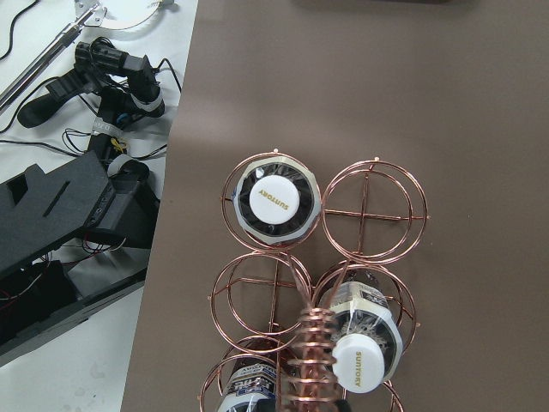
closer to camera: the surface at (x=107, y=391) or the surface at (x=274, y=138)? -> the surface at (x=274, y=138)
What's the 3D distance the surface at (x=274, y=138) to the surface at (x=520, y=65)? -> about 27.7 cm
Straight-line distance, the surface at (x=206, y=202) to the surface at (x=394, y=164)? -> about 21.7 cm
Determine whether the surface at (x=520, y=65) is positioned at a distance of less than 30 cm from the camera. -> no
How far does the camera sit from the surface at (x=351, y=139)? -> about 44.8 cm
The surface at (x=149, y=286) is how far from the surface at (x=107, y=391)? -> about 22.6 cm
how far away is the surface at (x=394, y=164) from the camera in this shot -> about 44.0 cm
